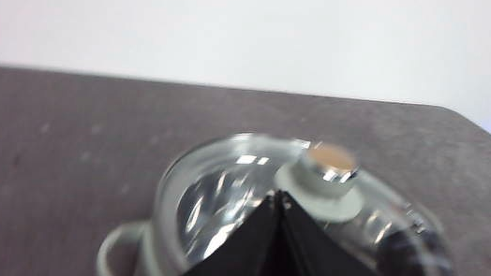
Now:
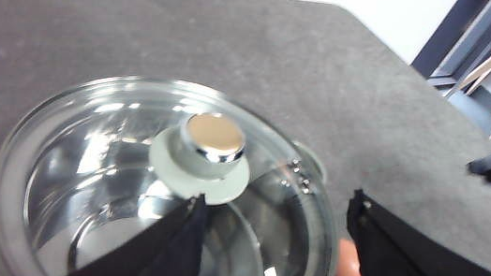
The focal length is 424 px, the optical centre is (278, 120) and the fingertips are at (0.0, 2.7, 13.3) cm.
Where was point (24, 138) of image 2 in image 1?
[176, 175]
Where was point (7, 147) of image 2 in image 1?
[163, 181]
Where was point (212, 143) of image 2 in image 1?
[329, 163]
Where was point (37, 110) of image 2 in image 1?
[184, 156]
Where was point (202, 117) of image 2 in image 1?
[319, 149]
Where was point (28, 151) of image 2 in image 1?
[179, 184]
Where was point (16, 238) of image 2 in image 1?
[172, 239]
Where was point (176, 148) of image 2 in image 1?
[298, 174]
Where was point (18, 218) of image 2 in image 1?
[173, 227]
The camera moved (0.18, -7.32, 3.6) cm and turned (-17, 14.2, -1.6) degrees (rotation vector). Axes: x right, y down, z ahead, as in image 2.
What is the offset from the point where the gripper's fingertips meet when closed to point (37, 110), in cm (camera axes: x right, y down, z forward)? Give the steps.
In image 1: (184, 156)
Lens distortion: small
With the camera's turn undone = (184, 156) rotated by (17, -14.2, 1.6) degrees = (61, 21)
Parallax in y = 21 - 110 = -89 px
Pixels from centre = 21 - 120 = -99 px
Depth = (focal length × move down - pixels from centre × move ahead) / parallax = (424 × (-7.32) - (-99) × 3.6) / (-89) = (-3103.68 - (-356.4)) / (-89) = -2747.28 / (-89) = 30.9 cm
Right of the camera = (x - centre x) × depth / focal length = (37 - 278) × 30.9 / 424 = -17.6 cm
Down from the camera = (y - centre y) × depth / focal length = (110 - 120) × 30.9 / 424 = -0.7 cm
Offset = (right, down, depth) - fingertips = (-17.6, -0.7, 30.9) - (0.0, 2.7, 13.3) = (-17.6, -3.4, 17.6) cm
Between the fingers? no
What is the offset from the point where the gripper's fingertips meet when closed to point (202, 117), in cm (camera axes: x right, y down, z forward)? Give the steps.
In image 1: (319, 149)
Lens distortion: small
With the camera's turn undone = (319, 149) rotated by (17, -14.2, 1.6) degrees = (213, 20)
Parallax in y = 20 - 117 = -97 px
Pixels from centre = 20 - 120 = -100 px
Depth = (focal length × move down - pixels from centre × move ahead) / parallax = (424 × (-7.32) - (-100) × 3.6) / (-97) = (-3103.68 - (-360)) / (-97) = -2743.68 / (-97) = 28.3 cm
Right of the camera = (x - centre x) × depth / focal length = (202 - 278) × 28.3 / 424 = -5.1 cm
Down from the camera = (y - centre y) × depth / focal length = (117 - 120) × 28.3 / 424 = -0.2 cm
Offset = (right, down, depth) - fingertips = (-5.1, -0.2, 28.3) - (0.0, 2.7, 13.3) = (-5.1, -2.9, 15.0) cm
Between the fingers? no
